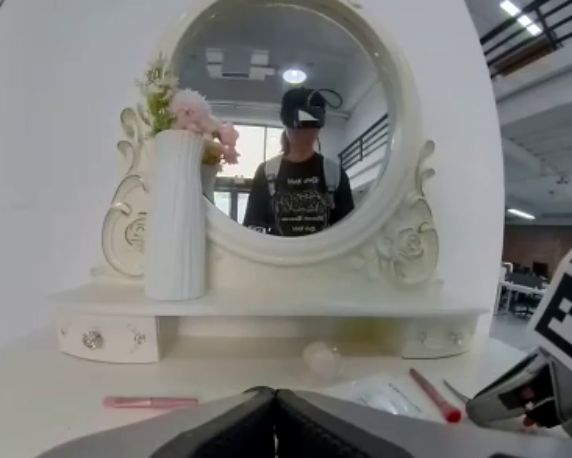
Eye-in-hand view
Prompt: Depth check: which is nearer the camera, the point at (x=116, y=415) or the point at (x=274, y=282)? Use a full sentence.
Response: Of the point at (x=116, y=415) and the point at (x=274, y=282), the camera is closer to the point at (x=116, y=415).

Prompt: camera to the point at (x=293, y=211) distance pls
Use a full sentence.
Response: Relative to the camera, the point at (x=293, y=211) sits at a depth of 17.5 inches.

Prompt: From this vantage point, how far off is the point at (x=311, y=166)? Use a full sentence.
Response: Seen from the camera, the point at (x=311, y=166) lies at a depth of 18.4 inches.

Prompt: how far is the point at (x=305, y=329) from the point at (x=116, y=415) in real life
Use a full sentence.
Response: The estimated distance from the point at (x=305, y=329) to the point at (x=116, y=415) is 12.9 inches.

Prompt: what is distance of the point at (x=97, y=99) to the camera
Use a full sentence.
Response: The camera sees the point at (x=97, y=99) at a depth of 15.0 inches.

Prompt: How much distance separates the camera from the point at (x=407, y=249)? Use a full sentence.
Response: From the viewpoint of this photo, the point at (x=407, y=249) is 17.4 inches away.

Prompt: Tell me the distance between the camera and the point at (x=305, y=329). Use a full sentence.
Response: In this image, the depth of the point at (x=305, y=329) is roughly 16.0 inches.

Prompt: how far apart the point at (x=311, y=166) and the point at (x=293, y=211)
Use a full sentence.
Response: The real-world distance between the point at (x=311, y=166) and the point at (x=293, y=211) is approximately 4.0 inches.

